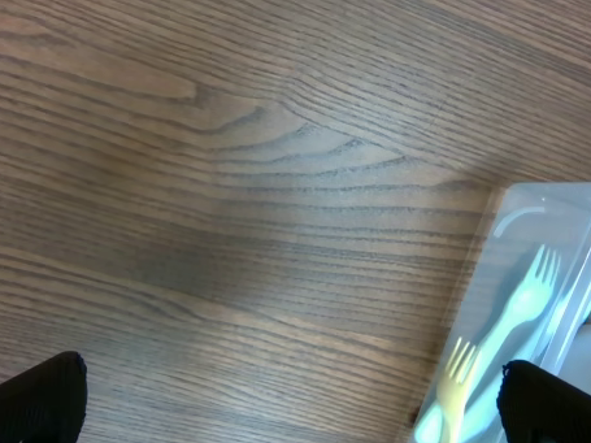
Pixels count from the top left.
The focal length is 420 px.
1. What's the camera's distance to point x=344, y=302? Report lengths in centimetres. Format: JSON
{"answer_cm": 27.4}
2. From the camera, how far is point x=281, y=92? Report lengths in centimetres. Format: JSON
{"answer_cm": 24.9}
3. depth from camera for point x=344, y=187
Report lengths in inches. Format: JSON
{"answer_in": 10.3}
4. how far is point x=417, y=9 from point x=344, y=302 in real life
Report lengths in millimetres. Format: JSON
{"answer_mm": 185}
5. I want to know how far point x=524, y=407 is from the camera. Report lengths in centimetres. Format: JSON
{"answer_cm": 8.5}
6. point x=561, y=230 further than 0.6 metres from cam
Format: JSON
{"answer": false}
